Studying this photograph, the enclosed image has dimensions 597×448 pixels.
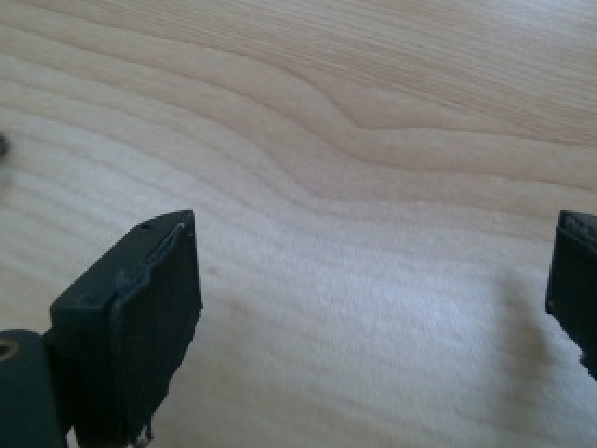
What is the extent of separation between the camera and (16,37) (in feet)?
0.533

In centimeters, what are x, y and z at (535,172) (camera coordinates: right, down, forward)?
(6.4, -1.4, 12.2)

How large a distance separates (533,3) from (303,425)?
144 mm

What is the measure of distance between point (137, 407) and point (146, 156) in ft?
0.273

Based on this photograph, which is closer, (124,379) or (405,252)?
(124,379)

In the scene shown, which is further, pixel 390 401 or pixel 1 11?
pixel 1 11

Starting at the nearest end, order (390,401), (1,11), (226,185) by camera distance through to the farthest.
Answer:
(390,401) < (226,185) < (1,11)

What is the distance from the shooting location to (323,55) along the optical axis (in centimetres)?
14.5

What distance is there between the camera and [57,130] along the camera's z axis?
14.4 centimetres

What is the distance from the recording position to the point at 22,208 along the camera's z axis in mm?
135

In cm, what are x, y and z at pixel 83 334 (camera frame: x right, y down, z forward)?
(-2.8, 1.5, 6.5)

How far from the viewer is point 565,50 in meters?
0.137

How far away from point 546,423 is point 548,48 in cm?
10.7

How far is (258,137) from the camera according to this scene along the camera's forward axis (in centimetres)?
13.6

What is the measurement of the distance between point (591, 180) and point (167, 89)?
0.409ft

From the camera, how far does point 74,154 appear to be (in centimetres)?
14.0

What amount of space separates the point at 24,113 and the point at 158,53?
0.044 meters

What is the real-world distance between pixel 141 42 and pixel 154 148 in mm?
43

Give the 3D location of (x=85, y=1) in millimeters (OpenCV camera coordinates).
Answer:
(-74, -78, 166)

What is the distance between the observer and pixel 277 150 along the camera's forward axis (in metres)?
0.133

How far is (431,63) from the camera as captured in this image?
14.0cm

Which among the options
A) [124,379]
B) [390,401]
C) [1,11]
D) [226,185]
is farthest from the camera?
[1,11]

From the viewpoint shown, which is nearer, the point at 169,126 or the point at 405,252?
the point at 405,252
